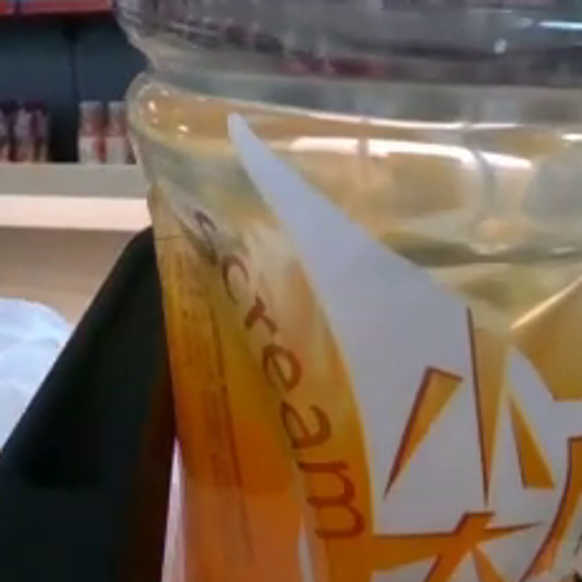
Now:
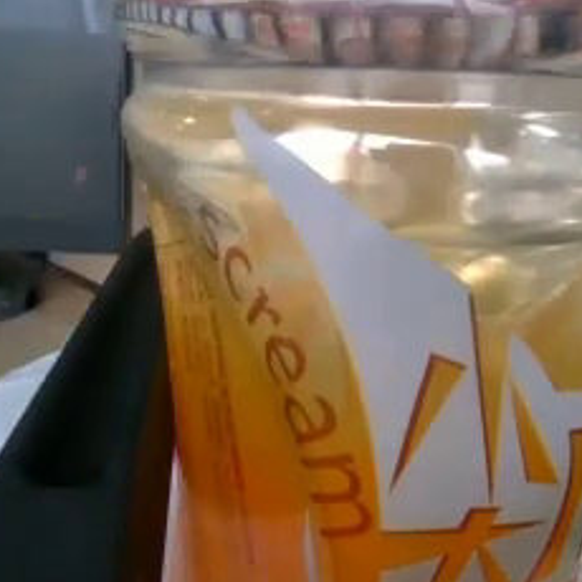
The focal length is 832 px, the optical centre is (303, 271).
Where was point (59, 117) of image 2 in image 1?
out of view
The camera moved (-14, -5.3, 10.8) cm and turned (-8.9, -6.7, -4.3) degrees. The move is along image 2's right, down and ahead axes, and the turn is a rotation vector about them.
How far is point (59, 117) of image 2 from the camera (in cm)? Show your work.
Match in image 1: out of view, so can't triangulate
Estimated depth ≈ 37.1 cm
